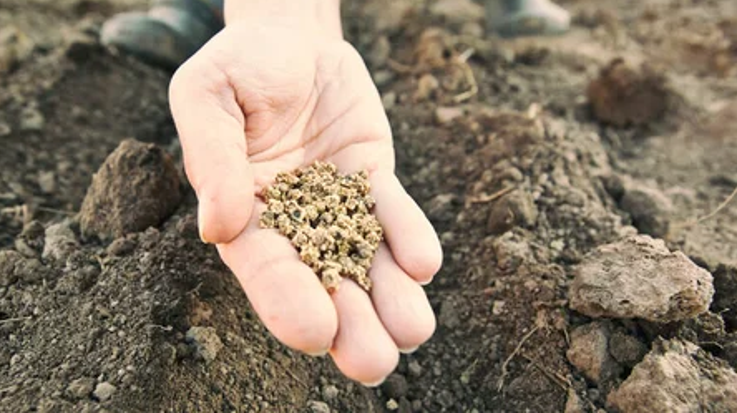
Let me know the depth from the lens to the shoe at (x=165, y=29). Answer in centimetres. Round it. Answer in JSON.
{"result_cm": 85}

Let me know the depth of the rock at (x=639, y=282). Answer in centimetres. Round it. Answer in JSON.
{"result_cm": 49}

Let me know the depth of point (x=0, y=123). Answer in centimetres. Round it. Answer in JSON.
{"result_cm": 76}

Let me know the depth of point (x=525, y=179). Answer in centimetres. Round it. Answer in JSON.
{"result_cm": 65}

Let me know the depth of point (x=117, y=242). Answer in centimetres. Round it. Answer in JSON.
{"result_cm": 57}

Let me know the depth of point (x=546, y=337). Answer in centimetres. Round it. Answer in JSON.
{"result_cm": 53}

